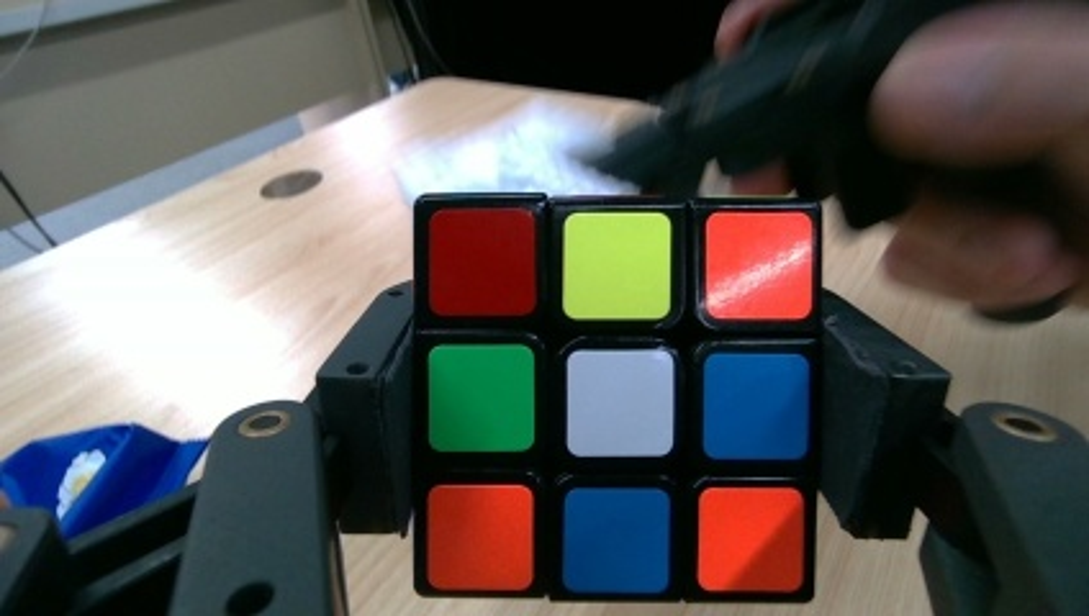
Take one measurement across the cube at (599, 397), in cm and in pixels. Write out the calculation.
Actual size: about 5.9 cm
Endpoints: (413, 393), (816, 402)
Size in pixels = sqrt((816 - 413)^2 + (402 - 393)^2) = 403 px
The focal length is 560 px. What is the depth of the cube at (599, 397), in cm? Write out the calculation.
Distance from the camera = focal length * actual size / size in pixels = 560 * 5.9 / 403 = 8.2 cm
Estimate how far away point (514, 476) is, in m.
0.08
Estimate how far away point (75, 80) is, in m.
1.22
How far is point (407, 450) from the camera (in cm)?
8.1
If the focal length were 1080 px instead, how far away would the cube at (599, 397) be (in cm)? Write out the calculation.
Distance from the camera = focal length * actual size / size in pixels = 1080 * 5.9 / 403 = 15.8 cm
